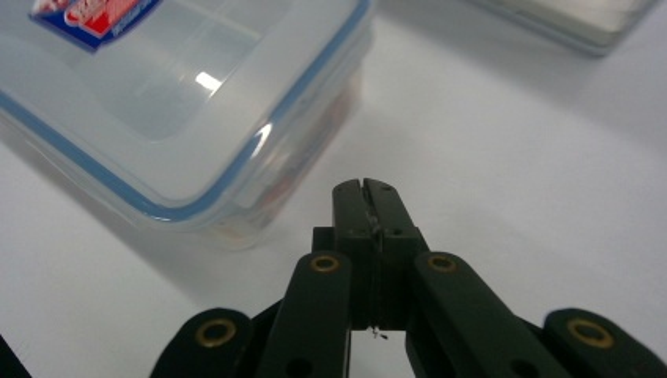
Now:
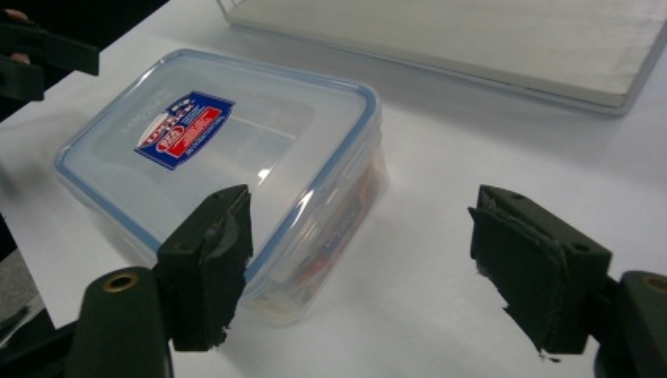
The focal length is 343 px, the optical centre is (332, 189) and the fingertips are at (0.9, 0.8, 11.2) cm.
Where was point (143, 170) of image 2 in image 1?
[48, 49]
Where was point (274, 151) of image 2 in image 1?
[232, 52]
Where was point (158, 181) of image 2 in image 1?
[72, 68]
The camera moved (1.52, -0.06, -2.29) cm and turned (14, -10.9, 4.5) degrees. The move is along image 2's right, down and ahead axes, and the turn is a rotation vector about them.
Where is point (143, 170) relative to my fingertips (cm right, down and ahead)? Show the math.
Same point in image 1: (48, 49)
Lens distortion: small
Corrected for the turn = (48, 49) rotated by (-14, 10.9, -4.5) degrees = (150, 166)
Disparity in x = 150 - 143 = 7 px, too small to triangulate
Depth by eye: about 18.2 cm
Right of the camera = (x - centre x) * depth / focal length = (143 - 332) * 18.2 / 343 = -10.0 cm
Down from the camera = (y - centre y) * depth / focal length = (170 - 189) * 18.2 / 343 = -1.0 cm
From the fingertips = (right, down, depth) - fingertips = (-10.0, -1.0, 18.2) - (0.9, 0.8, 11.2) = (-10.9, -1.8, 7.0) cm
If I closed now, would that point be between the fingertips? no
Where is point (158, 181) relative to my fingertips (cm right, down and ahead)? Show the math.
Same point in image 1: (72, 68)
Lens distortion: small
Corrected for the turn = (72, 68) rotated by (-14, 10.9, -4.5) degrees = (167, 180)
Disparity in x = 167 - 158 = 9 px, too small to triangulate
Depth by eye: about 17.4 cm
Right of the camera = (x - centre x) * depth / focal length = (158 - 332) * 17.4 / 343 = -8.8 cm
Down from the camera = (y - centre y) * depth / focal length = (181 - 189) * 17.4 / 343 = -0.4 cm
From the fingertips = (right, down, depth) - fingertips = (-8.8, -0.4, 17.4) - (0.9, 0.8, 11.2) = (-9.7, -1.2, 6.2) cm
If I closed now, would that point be between the fingertips? no
